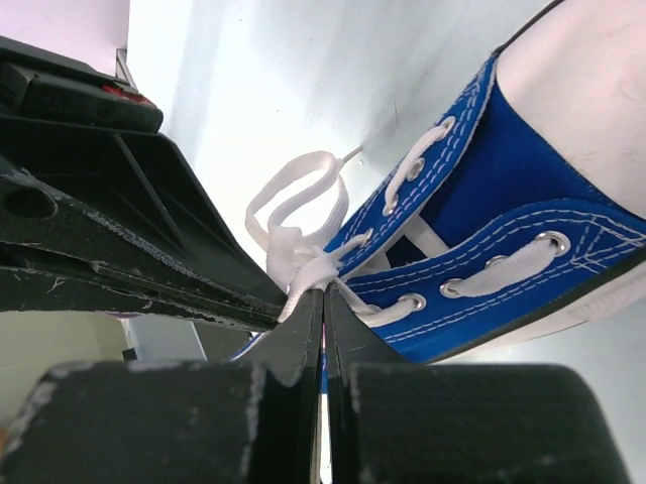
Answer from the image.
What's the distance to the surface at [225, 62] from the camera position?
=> around 34.8 centimeters
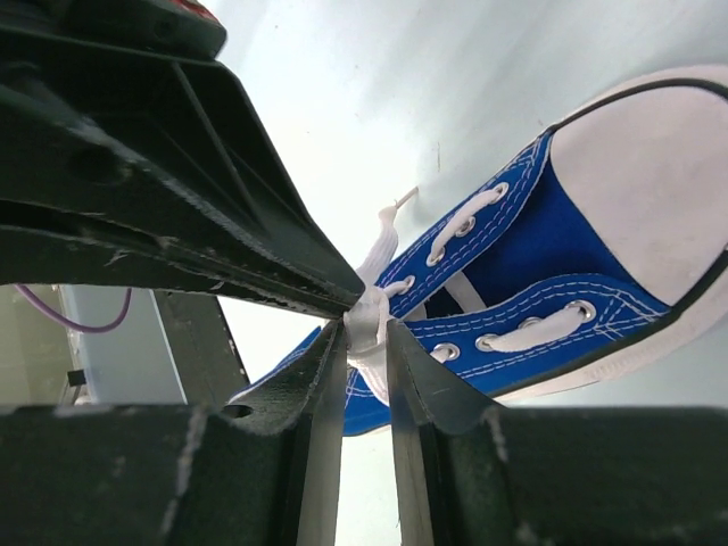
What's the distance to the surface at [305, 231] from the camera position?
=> around 13.4 centimeters
